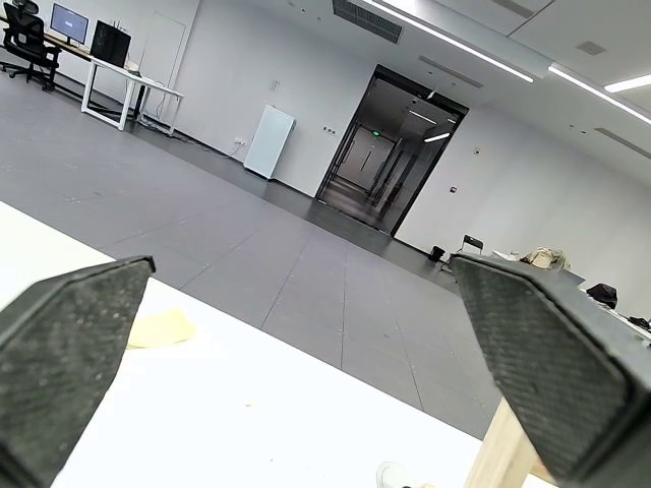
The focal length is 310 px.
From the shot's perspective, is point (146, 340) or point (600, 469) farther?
point (146, 340)

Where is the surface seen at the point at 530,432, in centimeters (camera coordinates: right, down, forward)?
(4.6, 3.9, 6.7)

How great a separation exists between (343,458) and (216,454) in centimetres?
13.3

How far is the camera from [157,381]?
304mm

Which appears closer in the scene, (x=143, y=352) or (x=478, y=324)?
(x=478, y=324)

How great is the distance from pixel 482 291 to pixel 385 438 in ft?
1.206

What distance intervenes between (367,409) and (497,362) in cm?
38.2

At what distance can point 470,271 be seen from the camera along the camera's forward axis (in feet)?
0.284

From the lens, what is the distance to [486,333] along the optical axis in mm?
80

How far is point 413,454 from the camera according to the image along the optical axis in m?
0.371

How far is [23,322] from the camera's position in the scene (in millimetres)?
54

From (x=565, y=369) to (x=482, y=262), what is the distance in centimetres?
3.2

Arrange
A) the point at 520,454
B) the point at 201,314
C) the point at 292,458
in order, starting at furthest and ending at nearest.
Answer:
the point at 201,314 → the point at 292,458 → the point at 520,454

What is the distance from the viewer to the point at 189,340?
0.371m

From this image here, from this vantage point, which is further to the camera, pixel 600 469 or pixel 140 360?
pixel 140 360

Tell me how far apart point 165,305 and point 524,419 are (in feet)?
1.360

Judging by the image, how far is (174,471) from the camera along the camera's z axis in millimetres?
242

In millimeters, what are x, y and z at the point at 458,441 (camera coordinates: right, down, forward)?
(194, 262, 427)

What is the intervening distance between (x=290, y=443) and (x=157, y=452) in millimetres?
123

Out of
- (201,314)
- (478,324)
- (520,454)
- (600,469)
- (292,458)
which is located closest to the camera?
(600,469)

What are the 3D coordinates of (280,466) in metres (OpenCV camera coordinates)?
(-0.035, 0.197, 0.285)

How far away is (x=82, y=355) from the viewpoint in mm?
68

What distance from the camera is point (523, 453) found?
7.95 inches
